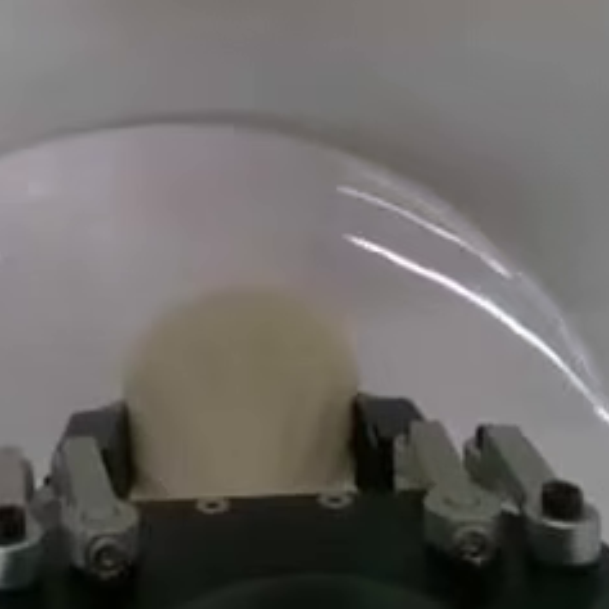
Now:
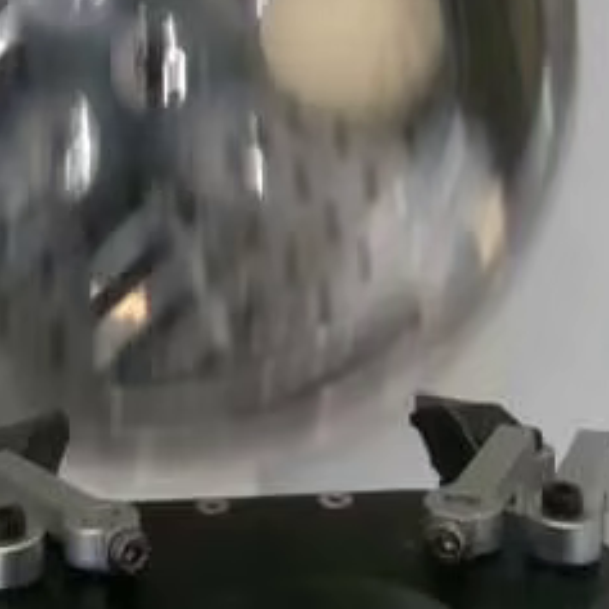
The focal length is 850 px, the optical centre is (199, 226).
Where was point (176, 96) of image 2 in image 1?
out of view
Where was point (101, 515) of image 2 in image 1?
on the gripper
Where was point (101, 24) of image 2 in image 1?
out of view
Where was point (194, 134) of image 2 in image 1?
out of view
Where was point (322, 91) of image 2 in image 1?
out of view
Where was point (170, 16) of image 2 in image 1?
out of view
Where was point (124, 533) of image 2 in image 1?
on the gripper
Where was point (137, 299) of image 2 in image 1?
out of view
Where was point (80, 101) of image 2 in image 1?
out of view
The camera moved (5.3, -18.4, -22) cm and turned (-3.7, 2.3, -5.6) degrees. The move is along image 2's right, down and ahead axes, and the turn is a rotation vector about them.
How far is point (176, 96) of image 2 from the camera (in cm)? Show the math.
Same point in image 1: out of view, so can't triangulate
Estimated depth: about 35.2 cm
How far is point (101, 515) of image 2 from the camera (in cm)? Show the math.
Same point in image 1: it moves with the camera, so can't triangulate
Estimated depth: about 15.3 cm
